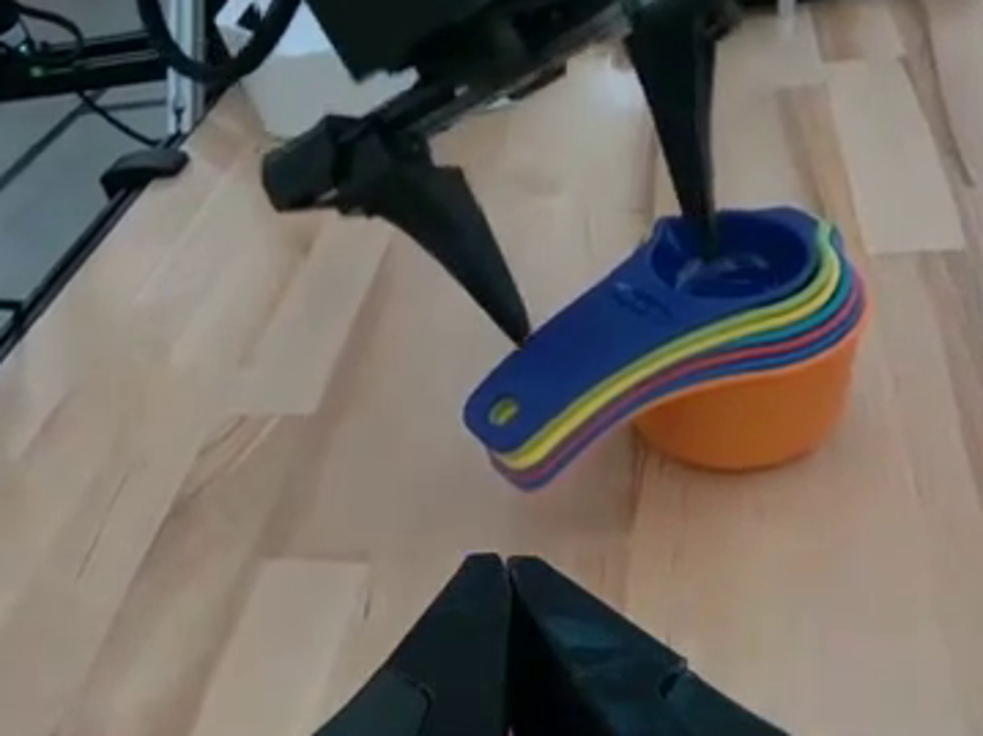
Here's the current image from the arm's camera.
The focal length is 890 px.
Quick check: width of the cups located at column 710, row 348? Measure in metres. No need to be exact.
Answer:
It's about 0.08 m across.
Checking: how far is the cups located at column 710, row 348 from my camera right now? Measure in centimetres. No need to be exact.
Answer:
That's 27 cm.
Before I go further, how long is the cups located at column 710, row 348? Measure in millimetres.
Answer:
Best guess, 114 mm.
